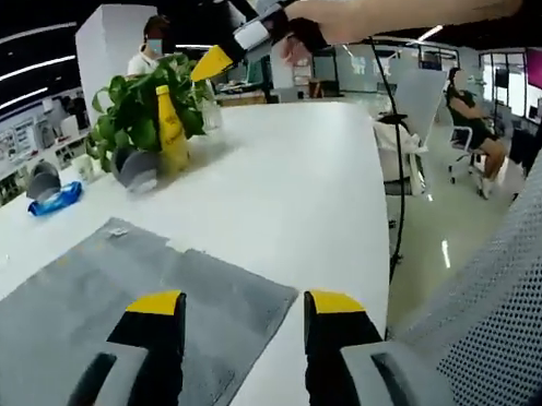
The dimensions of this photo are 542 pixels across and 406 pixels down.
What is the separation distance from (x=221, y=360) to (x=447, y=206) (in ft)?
7.402

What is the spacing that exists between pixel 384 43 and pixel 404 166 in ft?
20.270

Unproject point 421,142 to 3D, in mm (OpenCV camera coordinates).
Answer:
(639, -240, 800)

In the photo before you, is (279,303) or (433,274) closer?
(279,303)

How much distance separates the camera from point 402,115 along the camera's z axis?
3.200 ft

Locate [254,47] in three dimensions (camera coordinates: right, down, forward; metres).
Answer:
(-0.016, -0.171, 0.213)

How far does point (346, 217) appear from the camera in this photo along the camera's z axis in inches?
12.30

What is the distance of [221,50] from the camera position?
0.658ft

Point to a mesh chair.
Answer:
(502, 294)

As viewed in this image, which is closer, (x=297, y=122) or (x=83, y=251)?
(x=83, y=251)

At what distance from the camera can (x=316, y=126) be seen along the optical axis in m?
0.798

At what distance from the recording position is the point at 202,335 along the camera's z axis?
17.3cm

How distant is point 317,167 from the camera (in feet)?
1.542

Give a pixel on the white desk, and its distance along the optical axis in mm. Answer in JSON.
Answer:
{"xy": [283, 184], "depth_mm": 415}

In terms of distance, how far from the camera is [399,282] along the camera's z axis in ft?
3.769

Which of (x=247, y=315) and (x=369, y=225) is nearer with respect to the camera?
(x=247, y=315)

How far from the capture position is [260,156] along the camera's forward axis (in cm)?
55.7

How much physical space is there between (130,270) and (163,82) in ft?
1.430

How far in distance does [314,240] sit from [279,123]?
70.0cm
